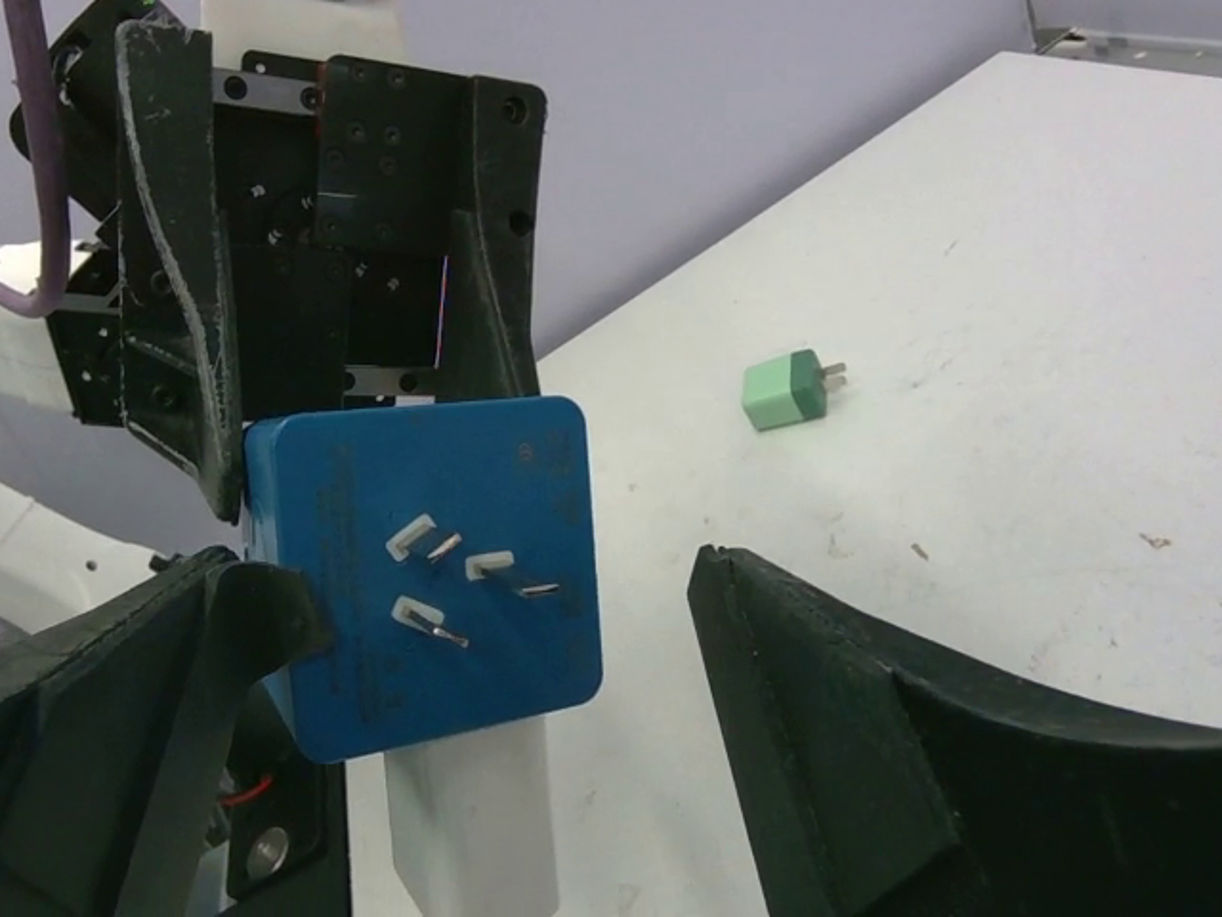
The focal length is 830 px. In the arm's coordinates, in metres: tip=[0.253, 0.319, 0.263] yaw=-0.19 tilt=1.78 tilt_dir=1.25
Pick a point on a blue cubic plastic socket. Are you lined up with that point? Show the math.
Blue cubic plastic socket: pixel (476, 463)
Going straight down, the gripper lands at: (473, 558)
Gap right in the image ~ 0.008 m
Gap up in the image ~ 0.009 m
Image right, in the arm's axes = (cos(yaw), sin(yaw)) = (cos(-0.19), sin(-0.19)) = (0.982, -0.189)
Image up, in the arm's axes = (-sin(yaw), cos(yaw)) = (0.189, 0.982)
Move = gap right * image right + gap up * image up = 0.008 * (0.982, -0.189) + 0.009 * (0.189, 0.982) = (0.010, 0.007) m
Target = tip + move = (0.253, 0.319) + (0.010, 0.007) = (0.263, 0.326) m
Distance to move = sqrt(0.010**2 + 0.007**2) = 0.012 m
Lined up (within 0.02 m)? 0.012 < 0.02, so yes
